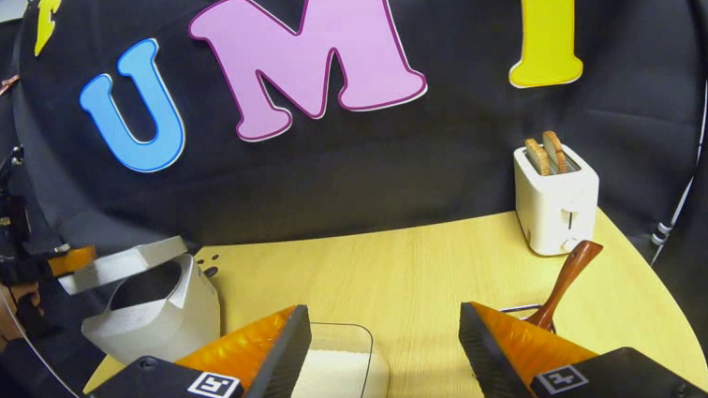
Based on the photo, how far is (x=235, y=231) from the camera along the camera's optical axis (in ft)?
2.561

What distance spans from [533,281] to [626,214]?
0.405 meters

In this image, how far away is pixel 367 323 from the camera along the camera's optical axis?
49.9 cm

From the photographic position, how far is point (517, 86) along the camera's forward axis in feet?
1.531

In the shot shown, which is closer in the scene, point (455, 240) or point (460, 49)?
point (460, 49)

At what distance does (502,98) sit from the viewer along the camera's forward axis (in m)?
0.489

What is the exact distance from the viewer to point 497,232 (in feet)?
2.016

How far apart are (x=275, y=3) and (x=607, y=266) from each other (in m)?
0.774

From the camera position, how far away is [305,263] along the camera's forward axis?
72.8cm

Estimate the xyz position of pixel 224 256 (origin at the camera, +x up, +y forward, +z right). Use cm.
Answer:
(-20.4, 86.1, -40.4)

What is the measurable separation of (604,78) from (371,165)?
1.814 feet

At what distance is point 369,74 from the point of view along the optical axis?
0.465 metres

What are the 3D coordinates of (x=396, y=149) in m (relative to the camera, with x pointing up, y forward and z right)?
(0.110, 0.578, 0.083)

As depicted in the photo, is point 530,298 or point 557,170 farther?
point 557,170

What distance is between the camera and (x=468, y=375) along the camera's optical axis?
337 mm

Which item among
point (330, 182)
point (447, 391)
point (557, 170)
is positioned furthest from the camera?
point (330, 182)

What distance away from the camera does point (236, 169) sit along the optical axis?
0.618m

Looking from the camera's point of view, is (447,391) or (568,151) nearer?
(447,391)

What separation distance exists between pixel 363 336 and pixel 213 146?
0.506 metres

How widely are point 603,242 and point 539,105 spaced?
344mm

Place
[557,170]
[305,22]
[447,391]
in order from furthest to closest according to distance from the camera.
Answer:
[557,170], [305,22], [447,391]

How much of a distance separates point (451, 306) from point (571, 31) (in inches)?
24.39

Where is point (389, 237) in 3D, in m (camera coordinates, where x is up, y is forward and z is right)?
(-0.109, 0.737, 0.086)
